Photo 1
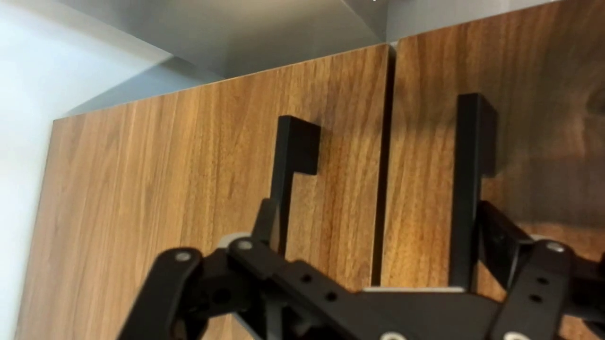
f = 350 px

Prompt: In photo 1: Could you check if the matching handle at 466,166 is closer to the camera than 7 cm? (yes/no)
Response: No.

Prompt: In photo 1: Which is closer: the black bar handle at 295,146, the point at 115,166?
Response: The black bar handle at 295,146.

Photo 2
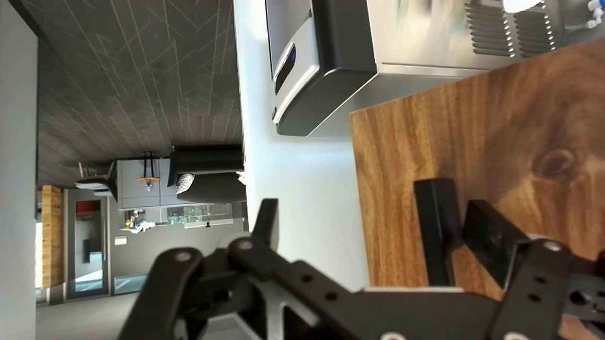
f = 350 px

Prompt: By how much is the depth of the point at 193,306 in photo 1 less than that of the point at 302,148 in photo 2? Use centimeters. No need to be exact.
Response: 87 cm.

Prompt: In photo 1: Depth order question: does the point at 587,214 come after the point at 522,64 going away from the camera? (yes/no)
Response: No.

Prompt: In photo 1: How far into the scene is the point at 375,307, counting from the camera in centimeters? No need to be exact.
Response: 9 cm.

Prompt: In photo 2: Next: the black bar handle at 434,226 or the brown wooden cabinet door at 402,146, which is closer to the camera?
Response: The black bar handle.

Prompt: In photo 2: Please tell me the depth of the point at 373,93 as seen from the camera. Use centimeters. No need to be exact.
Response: 62 cm.

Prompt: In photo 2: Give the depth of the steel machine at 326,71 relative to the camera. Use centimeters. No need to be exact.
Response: 52 cm.

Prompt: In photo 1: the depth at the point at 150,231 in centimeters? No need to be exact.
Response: 34 cm.

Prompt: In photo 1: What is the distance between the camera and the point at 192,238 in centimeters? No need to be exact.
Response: 30 cm.

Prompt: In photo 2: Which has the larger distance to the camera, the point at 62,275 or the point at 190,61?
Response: The point at 62,275.

